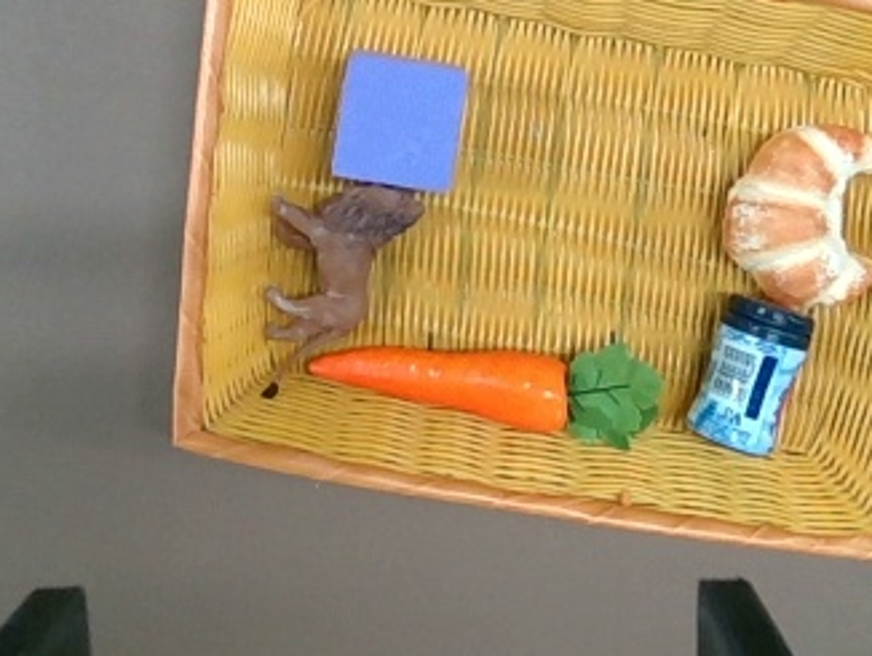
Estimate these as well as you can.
Input: If the basket near x=635, y=76 and the purple block near x=402, y=108 were each laid flat in a case, which would need the longer case, the basket near x=635, y=76 or the purple block near x=402, y=108?
Output: The basket.
Input: If a lid made to fit the purple block near x=402, y=108 were put over the basket near x=635, y=76, would it be too small?
Output: Yes.
